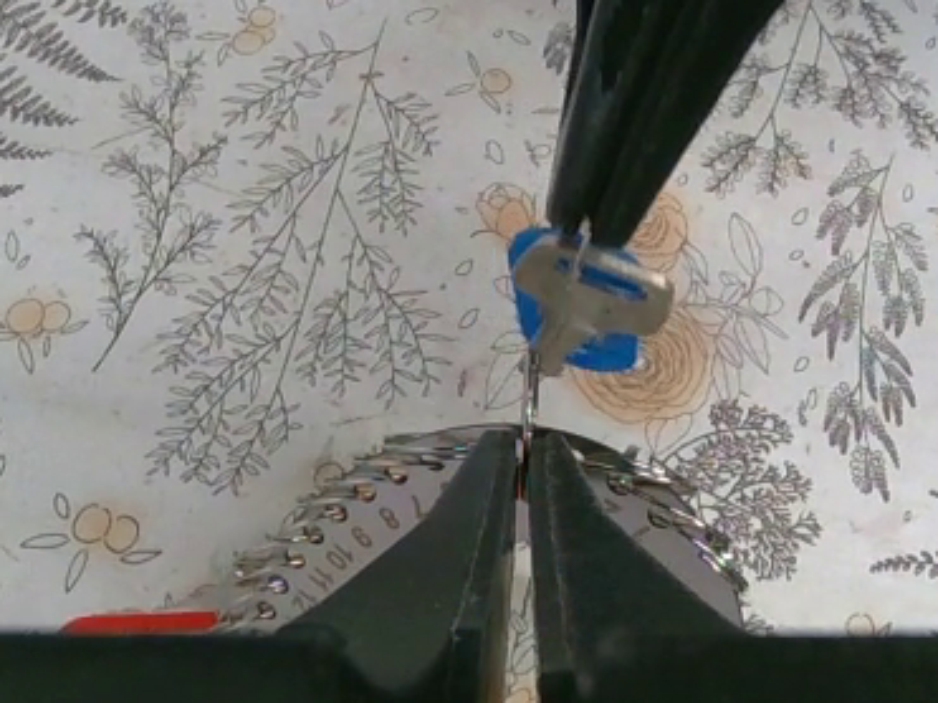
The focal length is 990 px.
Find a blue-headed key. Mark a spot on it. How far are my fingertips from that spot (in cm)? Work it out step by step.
Where the fingertips would meet: at (516, 450), depth ≈ 14.9 cm
Blue-headed key: at (582, 299), depth ≈ 14.2 cm
Forward = object depth - fingertip depth = 14.2 - 14.9 = -0.7 cm
Right of the fingertips ≈ 1.0 cm
Down from the fingertips ≈ -2.2 cm
Straight-line distance = sqrt(forward^2 + right^2 + down^2) = sqrt((-0.7)^2 + 1.0^2 + (-2.2)^2) = 2.5 cm
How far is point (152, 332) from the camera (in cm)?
26.0
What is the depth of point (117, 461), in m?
0.25
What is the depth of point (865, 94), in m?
0.31
